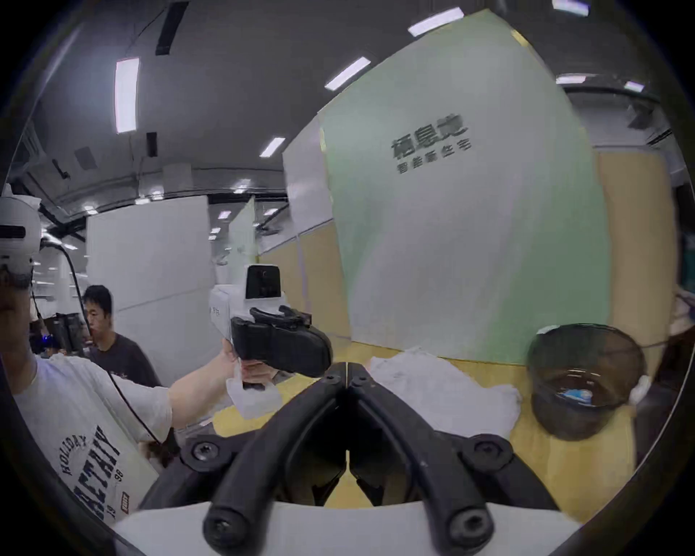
is the spot at (284, 366) nearer to camera compared to the spot at (480, 191)
True or false?
=> true
The spot at (526, 228) or the spot at (212, 178), which one's closer?
=> the spot at (526, 228)
So how far away from us is the spot at (239, 202) in this picture?
=> 547.9 centimetres
Determine whether the spot at (300, 147) or the spot at (480, 121) is closer to the camera.
=> the spot at (480, 121)
What's the spatial distance between the spot at (284, 366) and the spot at (239, 202)?
=> 666.5 centimetres
